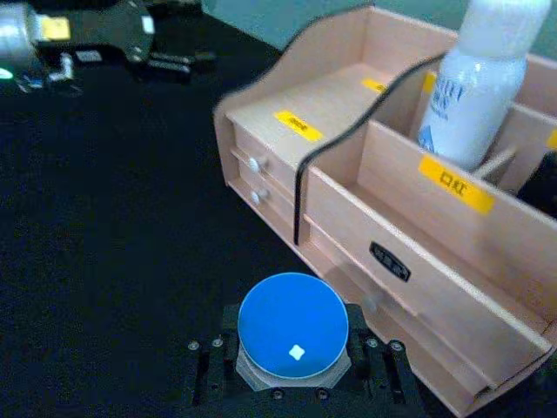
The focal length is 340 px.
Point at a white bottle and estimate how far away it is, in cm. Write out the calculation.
Location: (482, 71)
Edge pixels: (446, 55), (518, 89)
Size in pixels = √((518 − 446)² + (89 − 55)²) = 80 px
Actual size ≈ 4.3 cm
Distance from the camera = focal length × actual size ÷ size in pixels = 340 × 4.3 ÷ 80 = 18.3 cm
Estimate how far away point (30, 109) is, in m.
0.469
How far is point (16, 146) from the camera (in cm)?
40.7
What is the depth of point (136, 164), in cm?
38.4
